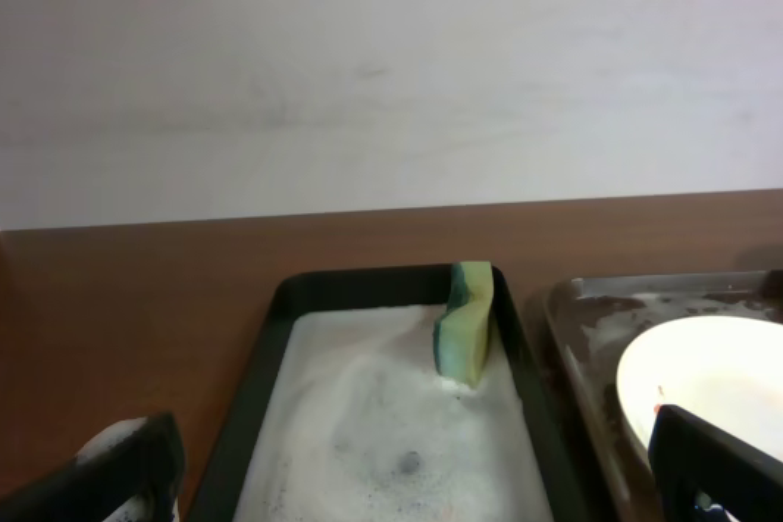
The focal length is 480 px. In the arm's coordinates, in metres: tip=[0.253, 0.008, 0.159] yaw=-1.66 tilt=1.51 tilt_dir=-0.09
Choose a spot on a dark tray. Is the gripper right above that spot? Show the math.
Dark tray: at (592, 303)
Going straight down, the gripper lands: below the picture
Error right in the picture ≈ 0.147 m
Error up in the picture ≈ 0.285 m
Picture right, in the arm's axes = (cos(yaw), sin(yaw)) = (cos(-1.66), sin(-1.66)) = (-0.089, -0.996)
Picture up, in the arm's axes = (-sin(yaw), cos(yaw)) = (0.996, -0.089)
Move = error right × picture right + error up × picture up = 0.147 × (-0.089, -0.996) + 0.285 × (0.996, -0.089) = (0.271, -0.172) m
Goal = tip + move = (0.253, 0.008) + (0.271, -0.172) = (0.524, -0.164) m
Length of the move = √(0.271² + (-0.172)²) = 0.321 m
Lined up (within 0.02 m)? 0.321 ≥ 0.02, so no
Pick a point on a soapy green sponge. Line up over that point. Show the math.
Soapy green sponge: at (463, 324)
Going straight down, the gripper lands: below the picture
Error right in the picture ≈ 0.026 m
Error up in the picture ≈ 0.199 m
Picture right, in the arm's axes = (cos(yaw), sin(yaw)) = (cos(-1.66), sin(-1.66)) = (-0.089, -0.996)
Picture up, in the arm's axes = (-sin(yaw), cos(yaw)) = (0.996, -0.089)
Move = error right × picture right + error up × picture up = 0.026 × (-0.089, -0.996) + 0.199 × (0.996, -0.089) = (0.196, -0.044) m
Goal = tip + move = (0.253, 0.008) + (0.196, -0.044) = (0.449, -0.036) m
Length of the move = √(0.196² + (-0.044)²) = 0.201 m
Lined up to begin with (within 0.02 m)? 0.201 ≥ 0.02, so no
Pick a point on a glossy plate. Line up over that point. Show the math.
Glossy plate: at (773, 381)
Going straight down, the gripper lands: below the picture
Error right in the picture ≈ 0.243 m
Error up in the picture ≈ 0.182 m
Picture right, in the arm's axes = (cos(yaw), sin(yaw)) = (cos(-1.66), sin(-1.66)) = (-0.089, -0.996)
Picture up, in the arm's axes = (-sin(yaw), cos(yaw)) = (0.996, -0.089)
Move = error right × picture right + error up × picture up = 0.243 × (-0.089, -0.996) + 0.182 × (0.996, -0.089) = (0.160, -0.258) m
Goal = tip + move = (0.253, 0.008) + (0.160, -0.258) = (0.413, -0.250) m
Length of the move = √(0.160² + (-0.258)²) = 0.304 m
Lined up to begin with (within 0.02 m)? 0.304 ≥ 0.02, so no
